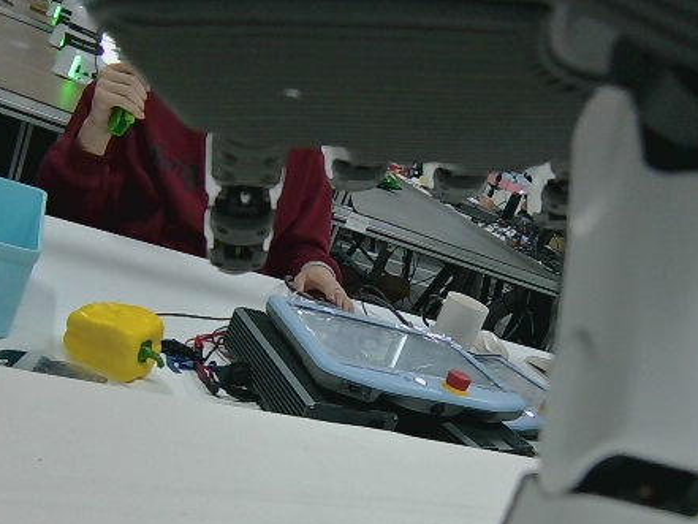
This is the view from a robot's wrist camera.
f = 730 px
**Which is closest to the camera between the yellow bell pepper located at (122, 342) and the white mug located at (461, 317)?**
The yellow bell pepper.

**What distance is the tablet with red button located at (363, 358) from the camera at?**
84.2 cm.

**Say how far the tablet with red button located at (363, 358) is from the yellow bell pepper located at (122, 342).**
26.1 cm.

